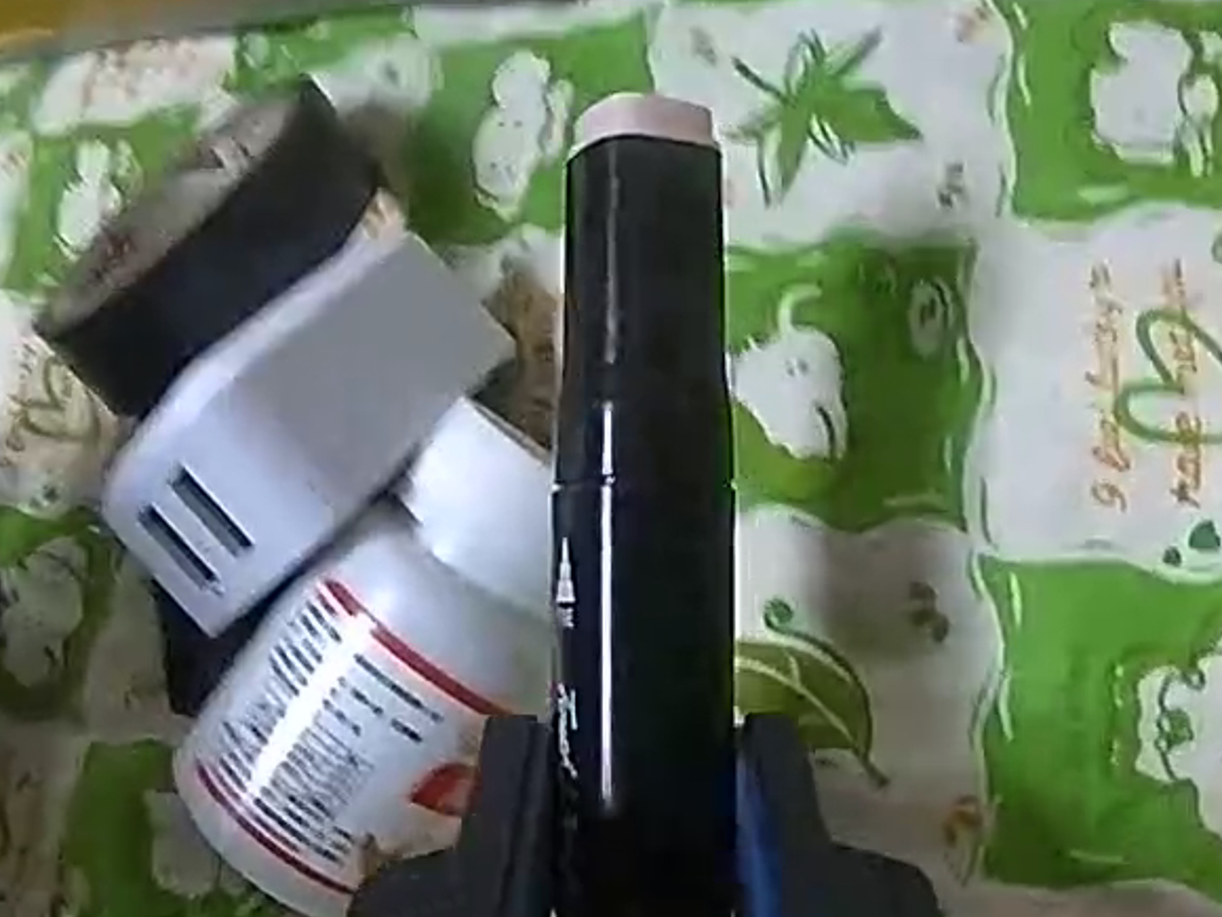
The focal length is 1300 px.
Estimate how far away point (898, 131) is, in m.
0.162
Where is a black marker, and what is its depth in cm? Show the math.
Position in the image: (641, 435)
Opposite edges: (559, 798), (732, 797)
Span in pixels = √((732 − 559)² + (798 − 797)²) = 173 px
Actual span ≈ 1.5 cm
Depth = focal length × actual span / span in pixels = 1300 × 1.5 / 173 = 11.3 cm
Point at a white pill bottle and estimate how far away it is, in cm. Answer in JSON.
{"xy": [336, 740], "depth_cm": 13.9}
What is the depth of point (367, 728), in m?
0.138
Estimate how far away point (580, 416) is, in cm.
11.9
